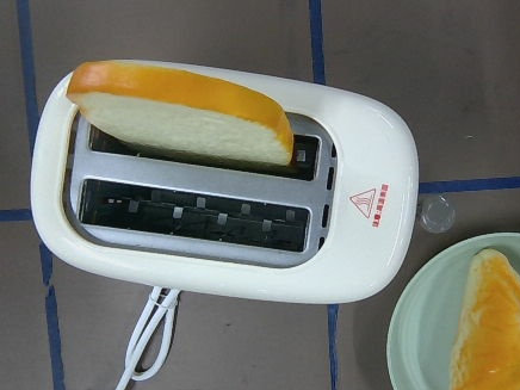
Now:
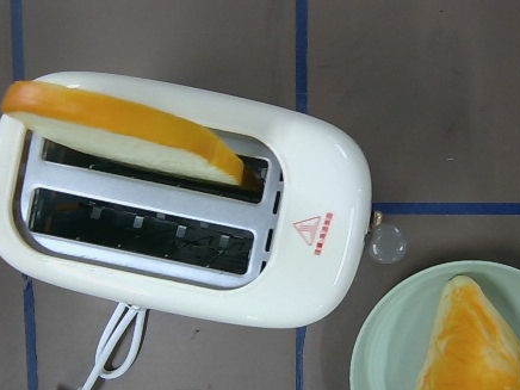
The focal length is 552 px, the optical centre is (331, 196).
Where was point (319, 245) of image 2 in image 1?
[376, 216]
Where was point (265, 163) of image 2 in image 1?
[315, 141]
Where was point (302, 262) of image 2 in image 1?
[360, 235]
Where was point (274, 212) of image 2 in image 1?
[329, 188]
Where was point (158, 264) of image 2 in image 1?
[213, 247]
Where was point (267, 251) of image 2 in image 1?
[324, 226]
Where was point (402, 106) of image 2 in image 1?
[419, 87]
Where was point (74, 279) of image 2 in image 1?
[130, 269]
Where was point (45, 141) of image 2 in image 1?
[92, 130]
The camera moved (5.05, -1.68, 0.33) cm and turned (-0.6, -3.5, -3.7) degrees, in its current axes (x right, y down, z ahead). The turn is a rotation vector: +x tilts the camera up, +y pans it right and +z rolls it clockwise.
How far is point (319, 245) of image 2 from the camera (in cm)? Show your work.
Match in image 1: (376, 216)
Lens distortion: small
Corrected for the turn = (376, 216) rotated by (0.6, 3.5, 3.7) degrees = (409, 214)
Parallax in x = 409 - 319 = 90 px
Pixels from centre = 409 - 331 = 78 px
Depth = (focal length · move right - pixels from centre · move ahead) / parallax = (552 · 5.05 - 78 · 0.33) / 90 = (2787.6 - 25.74) / 90 = 2761.86 / 90 = 30.7 cm
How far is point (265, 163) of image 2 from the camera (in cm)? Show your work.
Match in image 1: (315, 141)
Lens distortion: small
Corrected for the turn = (315, 141) rotated by (0.6, 3.5, 3.7) degrees = (352, 135)
Parallax in x = 352 - 265 = 87 px
Pixels from centre = 352 - 331 = 21 px
Depth = (focal length · move right - pixels from centre · move ahead) / parallax = (552 · 5.05 - 21 · 0.33) / 87 = (2787.6 - 6.93) / 87 = 2780.67 / 87 = 32.0 cm
